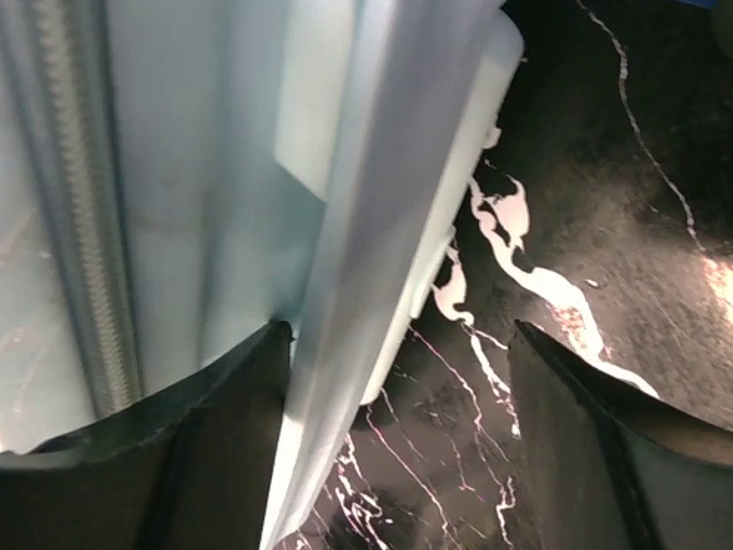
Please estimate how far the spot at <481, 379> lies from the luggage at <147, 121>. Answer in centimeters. 18.1 cm or so.
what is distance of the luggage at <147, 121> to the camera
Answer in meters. It's roughly 0.078 m from the lens.
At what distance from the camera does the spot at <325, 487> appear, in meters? Close to 0.384 m.
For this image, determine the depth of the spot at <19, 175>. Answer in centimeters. The spot at <19, 175> sits about 6.7 cm away.
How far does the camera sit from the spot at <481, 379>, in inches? The camera is 9.1 in from the spot at <481, 379>.
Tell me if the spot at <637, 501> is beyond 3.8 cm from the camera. Yes
